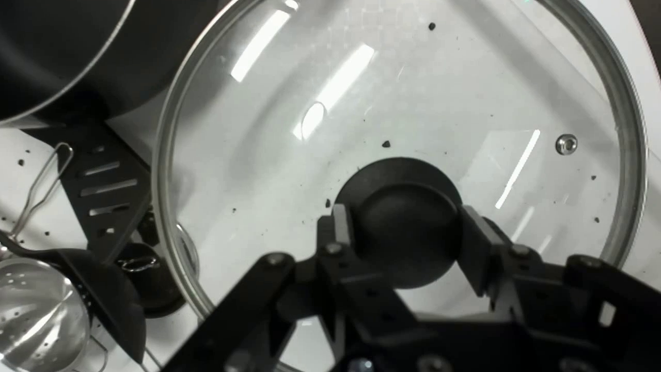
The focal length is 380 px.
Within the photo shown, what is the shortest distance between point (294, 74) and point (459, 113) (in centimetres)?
11.6

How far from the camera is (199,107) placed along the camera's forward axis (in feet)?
0.941

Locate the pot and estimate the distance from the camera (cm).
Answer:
(145,57), 22.7 cm

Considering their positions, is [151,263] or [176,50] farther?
[151,263]

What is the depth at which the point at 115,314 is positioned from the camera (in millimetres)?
270

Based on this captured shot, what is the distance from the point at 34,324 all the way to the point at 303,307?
0.261 m

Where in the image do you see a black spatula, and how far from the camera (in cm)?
(98, 175), 28.3 cm

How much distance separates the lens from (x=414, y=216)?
14.5cm

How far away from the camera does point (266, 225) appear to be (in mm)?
288

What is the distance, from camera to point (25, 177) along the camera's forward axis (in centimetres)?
32.3

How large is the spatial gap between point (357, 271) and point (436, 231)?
0.158ft

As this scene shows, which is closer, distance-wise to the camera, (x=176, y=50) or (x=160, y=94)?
(x=176, y=50)

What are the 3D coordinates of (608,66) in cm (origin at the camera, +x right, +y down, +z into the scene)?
(12.6, -5.5, 17.3)

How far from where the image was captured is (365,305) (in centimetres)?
9.3

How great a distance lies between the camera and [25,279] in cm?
26.6

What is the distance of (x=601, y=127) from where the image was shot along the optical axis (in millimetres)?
244

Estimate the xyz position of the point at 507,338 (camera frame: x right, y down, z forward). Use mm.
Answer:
(42, 36, 91)

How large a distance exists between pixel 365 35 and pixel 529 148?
0.436 feet

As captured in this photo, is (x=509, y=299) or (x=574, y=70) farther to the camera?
(x=574, y=70)
